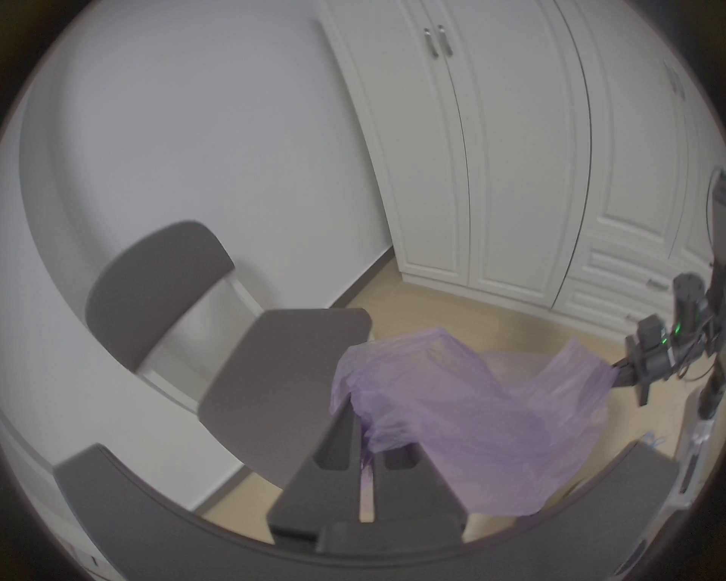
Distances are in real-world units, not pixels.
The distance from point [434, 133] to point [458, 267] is 0.571 meters.
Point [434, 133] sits 0.534 meters from the camera.
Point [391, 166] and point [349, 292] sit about 0.706 meters from each other.
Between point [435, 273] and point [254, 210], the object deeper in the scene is point [435, 273].
